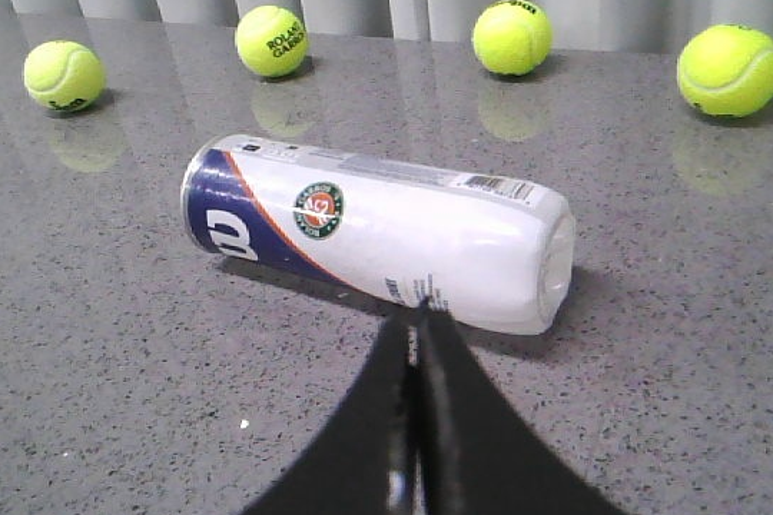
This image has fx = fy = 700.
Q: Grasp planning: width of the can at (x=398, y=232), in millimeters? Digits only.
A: 68
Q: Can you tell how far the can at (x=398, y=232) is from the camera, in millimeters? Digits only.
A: 330
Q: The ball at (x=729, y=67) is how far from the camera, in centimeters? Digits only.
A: 48.4
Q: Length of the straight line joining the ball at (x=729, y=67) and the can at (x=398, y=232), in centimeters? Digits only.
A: 29.0
